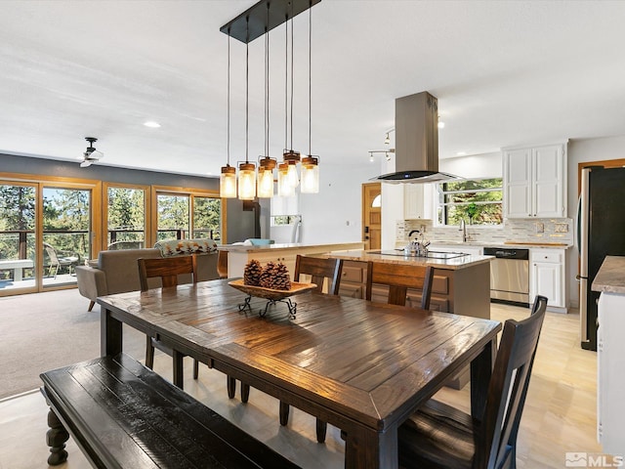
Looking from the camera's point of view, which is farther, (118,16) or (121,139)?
(121,139)

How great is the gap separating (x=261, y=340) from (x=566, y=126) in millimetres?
4785

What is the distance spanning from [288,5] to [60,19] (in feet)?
4.57

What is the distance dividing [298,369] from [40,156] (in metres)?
7.42

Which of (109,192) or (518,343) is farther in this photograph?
(109,192)

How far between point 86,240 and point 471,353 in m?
7.71

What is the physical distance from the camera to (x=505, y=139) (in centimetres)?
486

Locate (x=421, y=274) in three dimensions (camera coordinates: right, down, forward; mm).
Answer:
(616, 224, 1951)

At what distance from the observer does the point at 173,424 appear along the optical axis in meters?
1.33

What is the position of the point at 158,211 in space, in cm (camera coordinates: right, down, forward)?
(-364, -54, 816)

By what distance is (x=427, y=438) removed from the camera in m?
1.20

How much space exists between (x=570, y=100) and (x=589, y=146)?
82.0 inches

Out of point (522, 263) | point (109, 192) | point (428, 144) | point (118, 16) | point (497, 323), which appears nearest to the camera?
point (497, 323)

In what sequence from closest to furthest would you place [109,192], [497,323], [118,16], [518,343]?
[518,343] → [497,323] → [118,16] → [109,192]

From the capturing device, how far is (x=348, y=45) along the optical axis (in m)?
2.41

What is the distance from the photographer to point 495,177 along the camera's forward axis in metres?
5.75

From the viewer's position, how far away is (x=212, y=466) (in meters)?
1.11

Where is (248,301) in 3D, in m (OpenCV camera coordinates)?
(-0.34, 0.36, 1.85)

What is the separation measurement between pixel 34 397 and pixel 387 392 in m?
2.74

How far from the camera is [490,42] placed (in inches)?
92.4

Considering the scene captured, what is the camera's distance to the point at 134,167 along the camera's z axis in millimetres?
7488

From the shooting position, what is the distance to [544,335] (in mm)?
3730

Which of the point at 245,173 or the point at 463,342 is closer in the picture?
the point at 463,342
